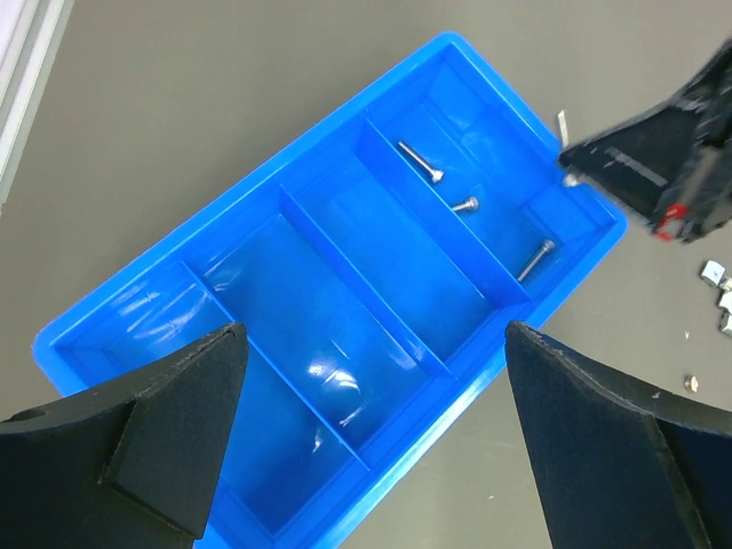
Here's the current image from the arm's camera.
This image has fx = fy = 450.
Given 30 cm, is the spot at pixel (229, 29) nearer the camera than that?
No.
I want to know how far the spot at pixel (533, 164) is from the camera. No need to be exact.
35 cm.
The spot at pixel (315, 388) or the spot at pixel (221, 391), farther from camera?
The spot at pixel (315, 388).
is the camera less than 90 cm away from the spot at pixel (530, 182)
Yes.
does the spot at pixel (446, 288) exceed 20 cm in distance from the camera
Yes.
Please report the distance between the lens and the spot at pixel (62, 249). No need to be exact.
33 cm.
